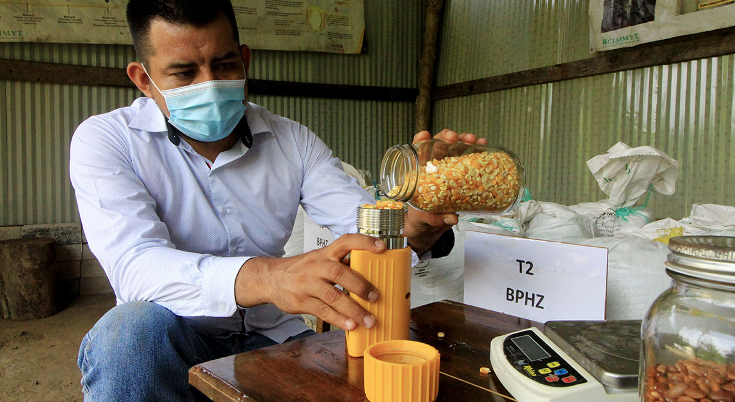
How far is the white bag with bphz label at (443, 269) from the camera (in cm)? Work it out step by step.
Opposite edges: (460, 224), (459, 302)
Real span ≈ 31.0 cm
Apparent span = √((460 − 459)² + (302 − 224)²) = 78 px
Focal length ≈ 490 px
Depth = focal length × real span ÷ apparent span = 490 × 31.0 ÷ 78 = 194.7 cm
